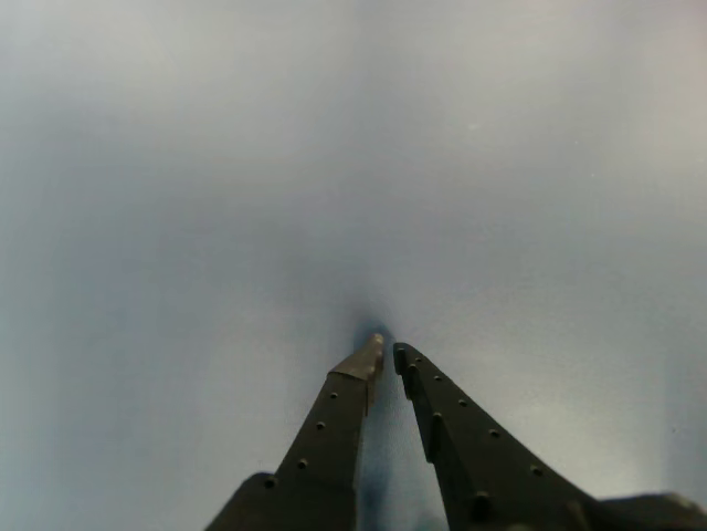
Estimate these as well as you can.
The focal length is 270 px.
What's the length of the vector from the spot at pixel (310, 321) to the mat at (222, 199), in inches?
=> 2.8
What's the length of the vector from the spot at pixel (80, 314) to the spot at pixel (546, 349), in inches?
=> 8.3
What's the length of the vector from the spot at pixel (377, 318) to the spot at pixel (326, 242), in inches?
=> 1.6
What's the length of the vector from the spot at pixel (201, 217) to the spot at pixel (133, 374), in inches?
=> 3.0
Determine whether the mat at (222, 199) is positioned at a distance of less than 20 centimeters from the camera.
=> yes
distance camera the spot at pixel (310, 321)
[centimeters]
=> 12.1
